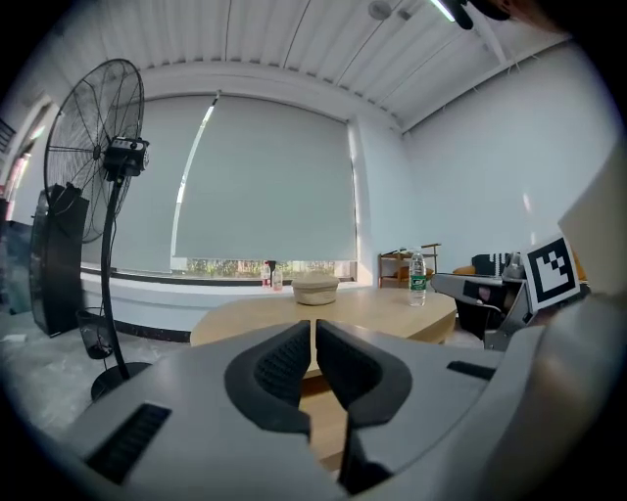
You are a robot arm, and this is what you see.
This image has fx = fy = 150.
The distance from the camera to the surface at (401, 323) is 0.39 meters.
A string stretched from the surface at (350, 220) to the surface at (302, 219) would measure 0.64 meters.
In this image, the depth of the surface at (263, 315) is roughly 0.48 meters.
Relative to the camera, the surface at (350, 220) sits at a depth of 1.83 meters.
